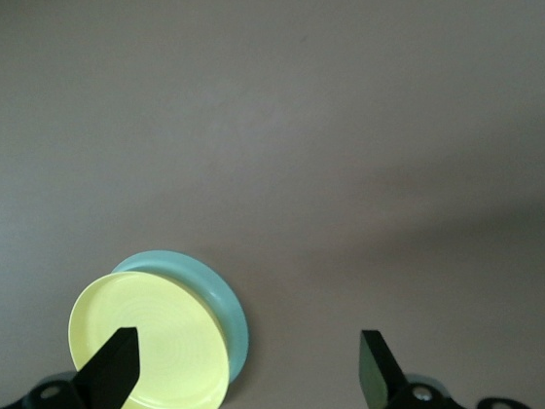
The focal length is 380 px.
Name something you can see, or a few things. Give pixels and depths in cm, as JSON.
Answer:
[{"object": "yellow plate", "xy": [150, 362], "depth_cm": 42.0}]

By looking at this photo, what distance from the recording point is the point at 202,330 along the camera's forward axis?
393 mm

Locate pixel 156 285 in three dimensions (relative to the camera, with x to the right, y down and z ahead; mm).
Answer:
(-120, 84, 393)

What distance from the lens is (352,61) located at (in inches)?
12.61

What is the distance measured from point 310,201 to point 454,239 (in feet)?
0.43

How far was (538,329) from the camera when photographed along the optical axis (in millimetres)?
325

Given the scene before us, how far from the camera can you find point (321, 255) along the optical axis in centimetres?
36.1

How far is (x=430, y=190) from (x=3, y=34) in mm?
462

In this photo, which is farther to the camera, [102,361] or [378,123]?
[378,123]

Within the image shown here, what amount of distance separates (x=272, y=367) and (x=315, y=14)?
0.35m

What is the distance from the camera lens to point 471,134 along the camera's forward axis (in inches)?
12.08

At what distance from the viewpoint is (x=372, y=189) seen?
1.105 feet

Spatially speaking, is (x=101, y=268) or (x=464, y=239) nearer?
(x=464, y=239)

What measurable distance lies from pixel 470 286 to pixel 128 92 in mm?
374

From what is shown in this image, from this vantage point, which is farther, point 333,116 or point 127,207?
point 127,207

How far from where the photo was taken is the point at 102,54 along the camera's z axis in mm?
377

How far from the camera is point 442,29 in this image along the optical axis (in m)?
0.30

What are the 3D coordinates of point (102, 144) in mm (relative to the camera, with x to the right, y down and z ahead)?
(-178, -63, 396)
